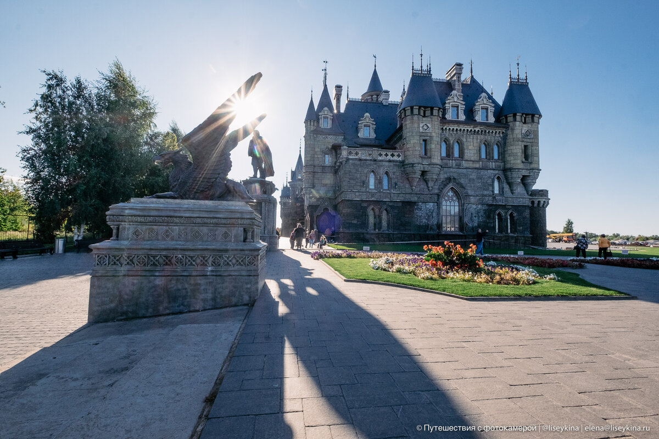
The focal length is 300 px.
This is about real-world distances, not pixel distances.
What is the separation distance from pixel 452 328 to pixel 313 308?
8.15 feet

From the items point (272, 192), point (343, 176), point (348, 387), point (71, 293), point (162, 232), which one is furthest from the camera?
point (343, 176)

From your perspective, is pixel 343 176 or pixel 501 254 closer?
pixel 501 254

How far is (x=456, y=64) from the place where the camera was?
34.2m

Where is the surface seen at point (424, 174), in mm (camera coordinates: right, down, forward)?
(9504, -4464, 29672)

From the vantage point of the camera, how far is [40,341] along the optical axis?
4.30 m

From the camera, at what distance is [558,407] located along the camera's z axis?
2473 mm

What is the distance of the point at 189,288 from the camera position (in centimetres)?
558

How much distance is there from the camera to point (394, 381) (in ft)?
9.50

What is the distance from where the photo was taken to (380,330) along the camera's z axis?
4430 millimetres

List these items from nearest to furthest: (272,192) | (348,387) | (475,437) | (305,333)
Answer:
(475,437), (348,387), (305,333), (272,192)

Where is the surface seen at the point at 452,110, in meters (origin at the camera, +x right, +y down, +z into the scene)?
(13.14, -11.73, 31.86)

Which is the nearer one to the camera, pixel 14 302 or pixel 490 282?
pixel 14 302

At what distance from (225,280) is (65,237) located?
23210mm

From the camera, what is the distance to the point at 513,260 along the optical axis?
49.2ft

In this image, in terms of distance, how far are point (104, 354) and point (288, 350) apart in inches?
86.2

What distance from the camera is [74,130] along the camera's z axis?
2112 centimetres

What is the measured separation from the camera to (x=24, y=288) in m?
8.07

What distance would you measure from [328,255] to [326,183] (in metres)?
17.8

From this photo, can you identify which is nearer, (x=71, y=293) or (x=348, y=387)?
(x=348, y=387)

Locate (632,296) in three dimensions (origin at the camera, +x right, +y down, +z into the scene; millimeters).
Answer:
(7152, 1819, 7012)

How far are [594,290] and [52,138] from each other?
97.0 ft

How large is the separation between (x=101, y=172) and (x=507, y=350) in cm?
2569
